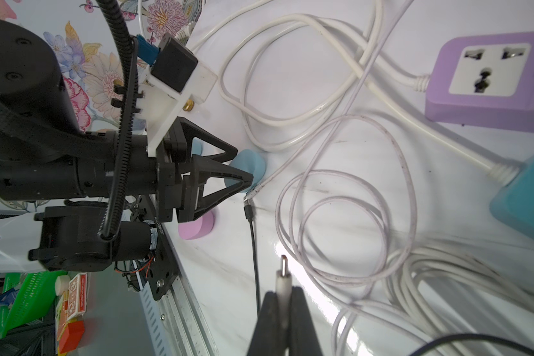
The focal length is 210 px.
Question: If the purple power strip at pixel (x=493, y=83) tows the white charging plug at pixel (x=282, y=276) behind it, which way is the pair heading in the image, right or left?
Answer: right

Question: With only the camera's flash lighting them and equally reflective surfaces, which should I tell someone will look brighter, the purple power strip at pixel (x=493, y=83) or the white charging plug at pixel (x=282, y=276)?
Answer: the white charging plug

Question: To crop this photo so the purple power strip at pixel (x=493, y=83) stays in but the white charging plug at pixel (x=282, y=276) is cut off, which side should I trim from, left or right?
Answer: left

Question: Cropping slivers off the image's lower edge, which object is lost sooner, the white charging plug at pixel (x=282, y=276) or the purple power strip at pixel (x=493, y=83)?
Answer: the white charging plug

